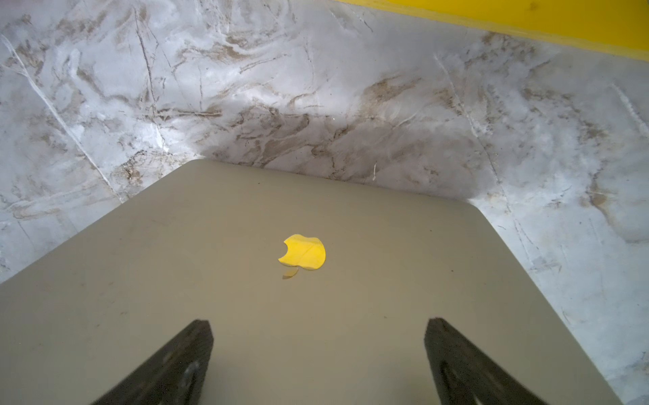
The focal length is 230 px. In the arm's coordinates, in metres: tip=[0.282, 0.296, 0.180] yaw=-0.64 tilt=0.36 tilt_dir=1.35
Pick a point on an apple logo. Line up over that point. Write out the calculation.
Apple logo: pixel (303, 252)
Where the gripper would land: (328, 298)
Error right in the image: about -0.020 m
Error up in the image: about 0.011 m
Image right, in the arm's axes = (cos(yaw), sin(yaw)) = (cos(-0.64), sin(-0.64)) = (0.802, -0.597)
Image up, in the arm's axes = (-sin(yaw), cos(yaw)) = (0.597, 0.802)
Move = error right * image right + error up * image up = -0.020 * (0.802, -0.597) + 0.011 * (0.597, 0.802) = (-0.009, 0.021) m
Target = tip + move = (0.282, 0.296) + (-0.009, 0.021) = (0.273, 0.317) m
Length of the move = sqrt((-0.009)^2 + 0.021^2) = 0.023 m
Lined up before the move (within 0.02 m)? 0.023 >= 0.02, so no
